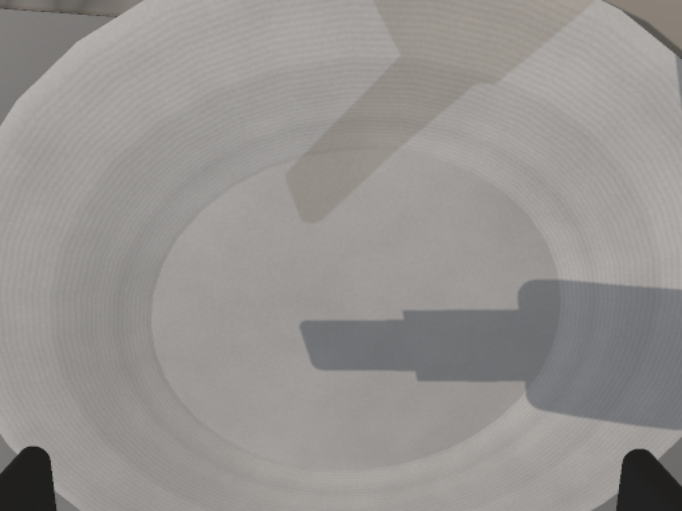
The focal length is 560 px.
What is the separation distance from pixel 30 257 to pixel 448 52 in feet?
0.35

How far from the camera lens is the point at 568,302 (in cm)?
15.9

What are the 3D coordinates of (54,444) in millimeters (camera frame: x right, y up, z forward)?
(-83, -55, 163)

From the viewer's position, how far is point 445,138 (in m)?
0.13

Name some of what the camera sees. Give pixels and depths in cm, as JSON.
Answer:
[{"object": "plate", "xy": [354, 258], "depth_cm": 14.8}]

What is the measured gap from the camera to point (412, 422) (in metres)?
0.18

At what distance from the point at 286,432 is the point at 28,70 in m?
0.13

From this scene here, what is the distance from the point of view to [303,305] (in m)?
0.16

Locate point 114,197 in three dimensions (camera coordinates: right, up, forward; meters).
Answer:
(-0.052, 0.013, 0.127)

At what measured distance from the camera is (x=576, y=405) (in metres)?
0.17

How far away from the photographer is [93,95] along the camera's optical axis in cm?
11.0

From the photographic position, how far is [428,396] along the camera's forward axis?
6.98 inches

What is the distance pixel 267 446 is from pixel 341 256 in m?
0.08

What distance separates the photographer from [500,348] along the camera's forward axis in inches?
6.62

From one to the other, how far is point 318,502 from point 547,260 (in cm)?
11.4
